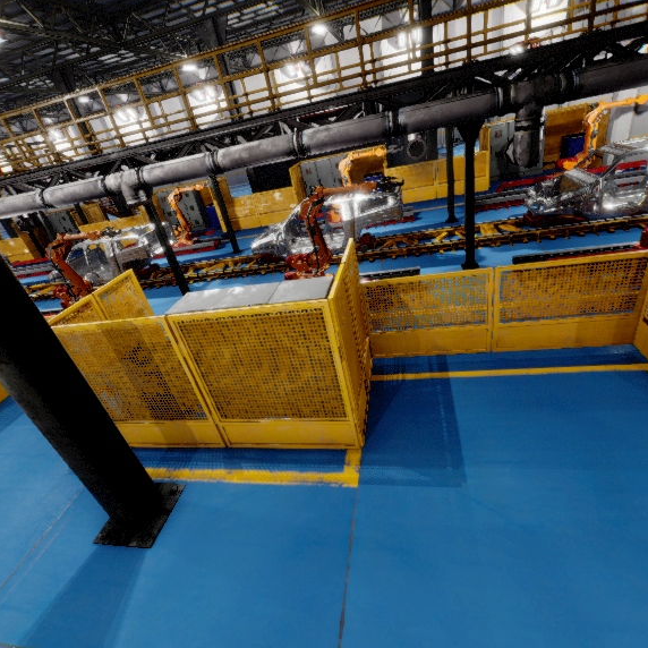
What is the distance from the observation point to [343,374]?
425 cm

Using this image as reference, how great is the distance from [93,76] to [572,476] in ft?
103

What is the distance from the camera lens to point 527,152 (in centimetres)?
697

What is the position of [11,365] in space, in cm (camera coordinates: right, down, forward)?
(-277, 37, 323)

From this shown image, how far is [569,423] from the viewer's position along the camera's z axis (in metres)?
4.56

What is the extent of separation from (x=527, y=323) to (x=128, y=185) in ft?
30.0

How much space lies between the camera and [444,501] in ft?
13.2

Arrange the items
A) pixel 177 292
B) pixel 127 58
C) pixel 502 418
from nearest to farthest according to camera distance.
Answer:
pixel 502 418
pixel 177 292
pixel 127 58

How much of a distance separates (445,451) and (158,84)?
3629 cm

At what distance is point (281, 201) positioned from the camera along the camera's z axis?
16.5 metres

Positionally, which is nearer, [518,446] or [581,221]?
[518,446]

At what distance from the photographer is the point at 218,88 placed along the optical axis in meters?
29.1

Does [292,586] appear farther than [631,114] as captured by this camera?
No

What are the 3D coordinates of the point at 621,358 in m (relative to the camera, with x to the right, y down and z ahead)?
(4.36, 0.51, 5.31)

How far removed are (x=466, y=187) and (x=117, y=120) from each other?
35220 millimetres

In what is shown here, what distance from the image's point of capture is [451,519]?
3.84 m

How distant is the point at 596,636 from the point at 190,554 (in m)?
3.83

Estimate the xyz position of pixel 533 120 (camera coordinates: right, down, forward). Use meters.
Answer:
(3.87, -3.77, 6.69)

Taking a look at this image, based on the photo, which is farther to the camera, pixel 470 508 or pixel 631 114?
pixel 631 114

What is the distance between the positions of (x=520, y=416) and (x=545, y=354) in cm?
149

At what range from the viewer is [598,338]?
559cm

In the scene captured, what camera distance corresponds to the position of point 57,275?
13.0m

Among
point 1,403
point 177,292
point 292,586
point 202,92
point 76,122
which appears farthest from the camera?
point 202,92
